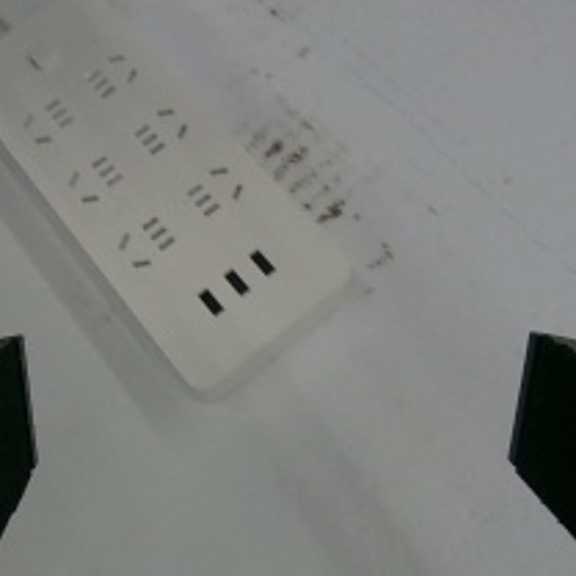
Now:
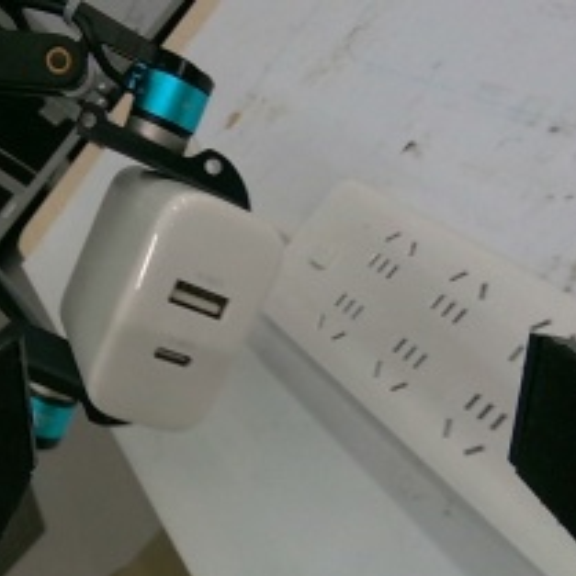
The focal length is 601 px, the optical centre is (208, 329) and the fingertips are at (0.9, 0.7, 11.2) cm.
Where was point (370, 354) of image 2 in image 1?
[70, 164]
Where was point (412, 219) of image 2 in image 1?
[138, 48]
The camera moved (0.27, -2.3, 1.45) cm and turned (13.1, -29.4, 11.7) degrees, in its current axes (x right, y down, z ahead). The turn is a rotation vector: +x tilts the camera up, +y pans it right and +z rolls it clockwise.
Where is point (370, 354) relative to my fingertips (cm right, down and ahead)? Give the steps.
In image 1: (70, 164)
Lens distortion: small
Without the rotation = (70, 164) rotated by (-13.1, 29.4, -11.7) degrees = (368, 305)
Disparity in y = 305 - 354 = -49 px
Pixels from centre = 305 - 329 = -24 px
Depth = (focal length * move down - pixels from centre * move ahead) / disparity = (601 * (-2.3) - (-24) * 1.45) / (-49) = (-1382.3 - (-34.8)) / (-49) = -1347.5 / (-49) = 27.5 cm
Right of the camera = (x - centre x) * depth / focal length = (370 - 208) * 27.5 / 601 = 7.4 cm
Down from the camera = (y - centre y) * depth / focal length = (354 - 329) * 27.5 / 601 = 1.1 cm
Offset = (right, down, depth) - fingertips = (7.4, 1.1, 27.5) - (0.9, 0.7, 11.2) = (6.5, 0.4, 16.3) cm
Would the fingertips close on that exact spot? no
